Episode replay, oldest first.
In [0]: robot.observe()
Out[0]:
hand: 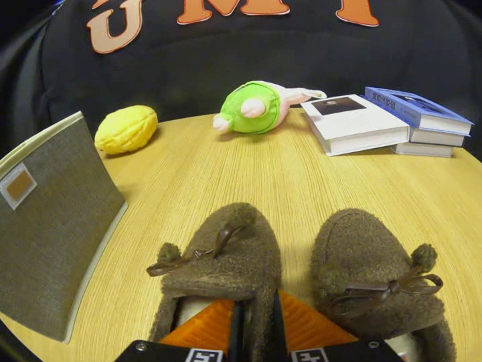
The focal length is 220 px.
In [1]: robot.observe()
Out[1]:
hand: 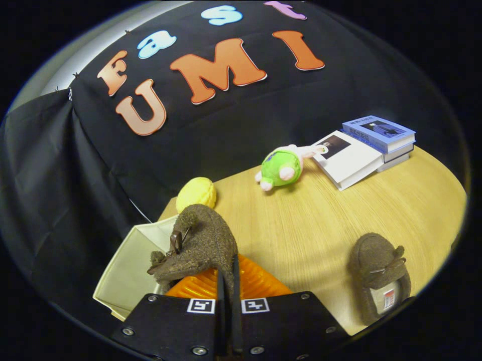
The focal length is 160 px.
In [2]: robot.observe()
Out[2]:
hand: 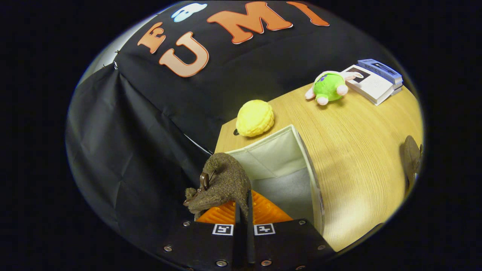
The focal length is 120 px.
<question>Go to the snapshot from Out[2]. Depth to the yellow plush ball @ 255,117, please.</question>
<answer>41.3 centimetres</answer>
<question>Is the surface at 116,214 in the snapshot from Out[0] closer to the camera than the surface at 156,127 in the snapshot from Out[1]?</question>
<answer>Yes</answer>
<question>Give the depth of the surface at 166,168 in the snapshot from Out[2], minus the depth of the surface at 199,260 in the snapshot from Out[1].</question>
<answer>51.9 centimetres</answer>
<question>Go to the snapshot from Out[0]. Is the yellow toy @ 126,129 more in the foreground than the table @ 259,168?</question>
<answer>No</answer>
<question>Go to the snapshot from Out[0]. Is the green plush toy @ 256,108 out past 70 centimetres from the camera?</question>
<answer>No</answer>
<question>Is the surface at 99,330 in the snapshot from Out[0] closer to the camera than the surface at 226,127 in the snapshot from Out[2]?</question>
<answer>Yes</answer>
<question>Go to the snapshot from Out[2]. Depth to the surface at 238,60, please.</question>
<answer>51.0 centimetres</answer>
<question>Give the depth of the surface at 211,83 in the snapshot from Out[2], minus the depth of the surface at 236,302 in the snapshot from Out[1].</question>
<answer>55.5 centimetres</answer>
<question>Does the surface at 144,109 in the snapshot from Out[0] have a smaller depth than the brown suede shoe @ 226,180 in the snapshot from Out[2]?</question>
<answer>No</answer>
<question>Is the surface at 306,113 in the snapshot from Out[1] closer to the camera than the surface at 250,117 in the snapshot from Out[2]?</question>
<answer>No</answer>
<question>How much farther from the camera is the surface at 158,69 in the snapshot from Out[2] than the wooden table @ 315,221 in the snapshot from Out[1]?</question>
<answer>17.7 centimetres</answer>
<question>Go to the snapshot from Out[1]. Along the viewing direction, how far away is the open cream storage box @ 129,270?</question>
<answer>25.5 centimetres</answer>
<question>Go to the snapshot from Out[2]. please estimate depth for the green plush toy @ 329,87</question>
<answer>28.5 centimetres</answer>
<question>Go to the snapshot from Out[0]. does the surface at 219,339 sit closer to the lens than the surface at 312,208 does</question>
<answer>Yes</answer>
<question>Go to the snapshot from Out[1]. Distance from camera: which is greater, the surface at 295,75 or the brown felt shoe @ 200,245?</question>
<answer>The surface at 295,75</answer>
